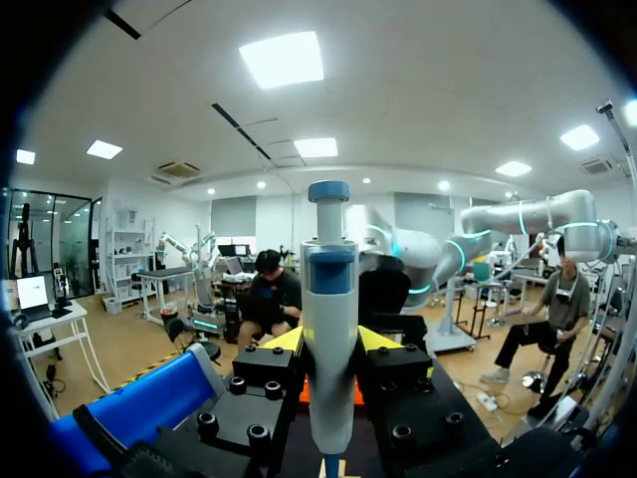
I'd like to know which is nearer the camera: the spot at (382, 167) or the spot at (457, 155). spot at (457, 155)
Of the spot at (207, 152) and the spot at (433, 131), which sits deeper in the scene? spot at (207, 152)
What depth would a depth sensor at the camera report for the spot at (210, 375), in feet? 0.7
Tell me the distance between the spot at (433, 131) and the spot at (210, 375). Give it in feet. 10.2
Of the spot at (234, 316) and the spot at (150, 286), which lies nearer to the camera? spot at (234, 316)
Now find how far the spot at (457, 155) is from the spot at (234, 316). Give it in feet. 13.6
